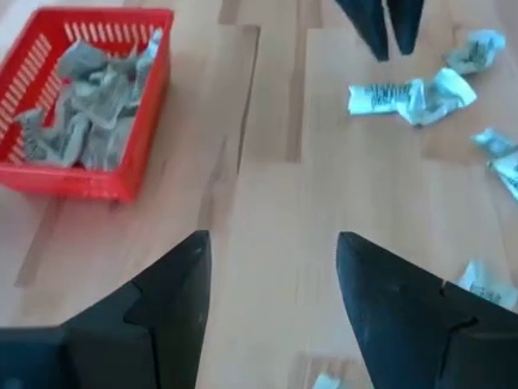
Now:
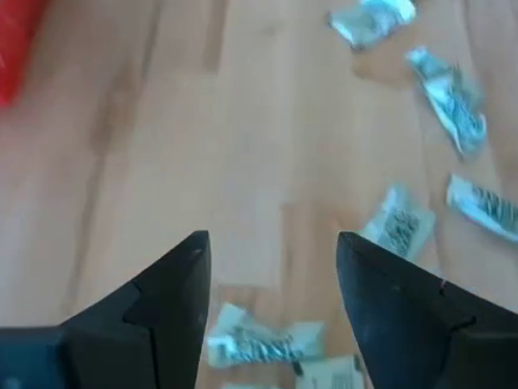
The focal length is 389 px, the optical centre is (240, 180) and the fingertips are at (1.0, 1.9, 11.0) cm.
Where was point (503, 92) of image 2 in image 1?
out of view
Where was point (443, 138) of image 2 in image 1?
out of view
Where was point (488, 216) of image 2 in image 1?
out of view
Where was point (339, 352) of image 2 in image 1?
out of view
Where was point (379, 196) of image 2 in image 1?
[459, 271]
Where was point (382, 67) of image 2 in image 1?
[448, 148]
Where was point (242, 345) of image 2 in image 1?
out of view
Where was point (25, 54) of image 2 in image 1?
[146, 158]
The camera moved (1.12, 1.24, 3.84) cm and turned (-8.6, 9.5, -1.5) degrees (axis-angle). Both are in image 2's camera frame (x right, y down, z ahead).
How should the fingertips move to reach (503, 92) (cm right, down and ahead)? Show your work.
Same point in image 1: out of view, so can't triangulate
Depth by eye ≈ 26.4 cm
Right of the camera ≈ 18.1 cm
Down from the camera ≈ -6.1 cm
From the fingertips = (right, down, depth) − fingertips = (18.1, -6.1, 26.4) − (1.0, 1.9, 11.0) = (17.1, -8.0, 15.4) cm
Between the fingers? no
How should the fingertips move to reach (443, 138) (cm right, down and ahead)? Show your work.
Same point in image 1: out of view, so can't triangulate
Depth by eye ≈ 24.2 cm
Right of the camera = (x − centre x) × depth ÷ focal length = (443 − 240) × 24.2 ÷ 389 = 12.6 cm
Down from the camera = (y − centre y) × depth ÷ focal length = (138 − 180) × 24.2 ÷ 389 = -2.6 cm
From the fingertips = (right, down, depth) − fingertips = (12.6, -2.6, 24.2) − (1.0, 1.9, 11.0) = (11.6, -4.5, 13.2) cm
Between the fingers? no
